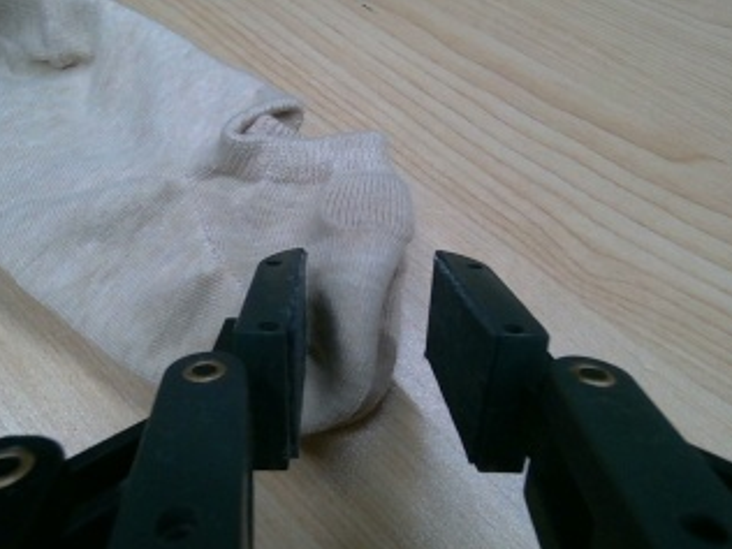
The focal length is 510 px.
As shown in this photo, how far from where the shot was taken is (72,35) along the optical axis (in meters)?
0.16

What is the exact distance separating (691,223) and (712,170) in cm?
2.9

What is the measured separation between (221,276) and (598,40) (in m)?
0.19

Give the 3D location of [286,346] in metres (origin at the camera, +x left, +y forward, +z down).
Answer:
(0.011, 0.069, 0.010)

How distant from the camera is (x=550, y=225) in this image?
0.15 m

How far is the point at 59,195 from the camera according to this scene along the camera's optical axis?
0.12m

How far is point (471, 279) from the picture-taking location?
89 millimetres

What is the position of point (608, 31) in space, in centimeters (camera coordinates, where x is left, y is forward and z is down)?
(-10.0, 21.5, -10.1)

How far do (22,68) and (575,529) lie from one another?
19.1 cm

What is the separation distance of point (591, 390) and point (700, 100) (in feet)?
0.58

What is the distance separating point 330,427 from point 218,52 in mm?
145

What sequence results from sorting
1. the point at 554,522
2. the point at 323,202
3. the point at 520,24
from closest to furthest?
the point at 554,522 < the point at 323,202 < the point at 520,24

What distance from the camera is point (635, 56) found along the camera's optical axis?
0.21m

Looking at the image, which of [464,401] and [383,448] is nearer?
[464,401]

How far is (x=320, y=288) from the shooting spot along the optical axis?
4.07 inches

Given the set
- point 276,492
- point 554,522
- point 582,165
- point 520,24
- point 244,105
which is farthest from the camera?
point 520,24

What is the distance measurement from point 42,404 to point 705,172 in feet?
0.67

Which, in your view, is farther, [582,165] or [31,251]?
[582,165]

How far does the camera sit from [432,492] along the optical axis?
4.23 inches

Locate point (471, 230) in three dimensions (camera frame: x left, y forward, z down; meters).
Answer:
(-0.030, 0.148, -0.013)

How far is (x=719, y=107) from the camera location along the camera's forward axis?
0.19m

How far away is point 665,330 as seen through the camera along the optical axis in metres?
0.14

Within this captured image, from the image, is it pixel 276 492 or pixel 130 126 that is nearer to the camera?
pixel 276 492
